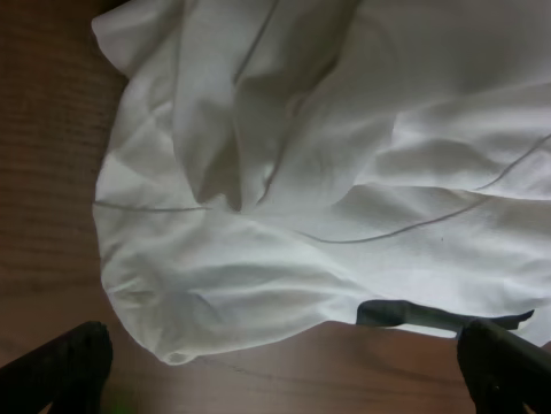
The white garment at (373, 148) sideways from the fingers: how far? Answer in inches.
It comes to 0.8 inches right.
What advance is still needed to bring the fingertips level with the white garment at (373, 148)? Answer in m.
0.011 meters forward.
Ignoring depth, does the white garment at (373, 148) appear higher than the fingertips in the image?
Yes.
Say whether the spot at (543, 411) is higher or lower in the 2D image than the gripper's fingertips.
In the 2D image, the spot at (543, 411) appears lower than the gripper's fingertips.
